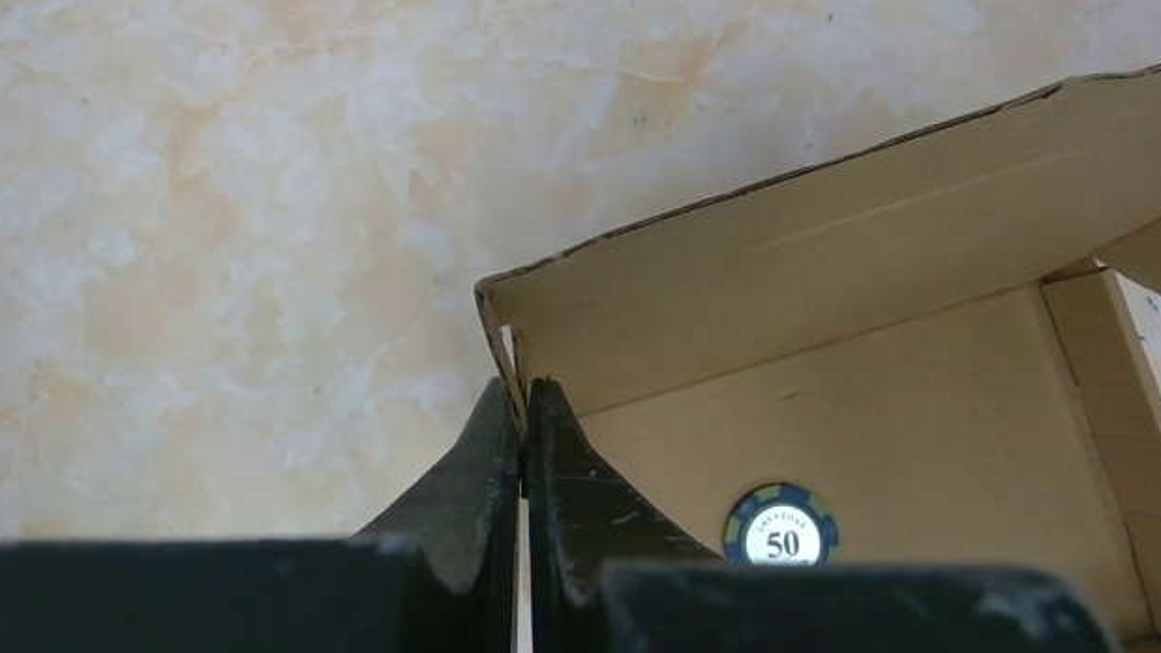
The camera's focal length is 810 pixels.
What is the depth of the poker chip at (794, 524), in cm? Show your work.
Physical size ≈ 3.8 cm
Opposite edges: (726, 524), (835, 524)
Apparent size = 835 − 726 = 109 px
Depth = focal length × physical size / apparent size = 810 × 3.8 / 109 = 28.2 cm
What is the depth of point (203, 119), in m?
0.333
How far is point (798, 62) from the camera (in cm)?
32.0
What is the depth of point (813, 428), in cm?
28.3
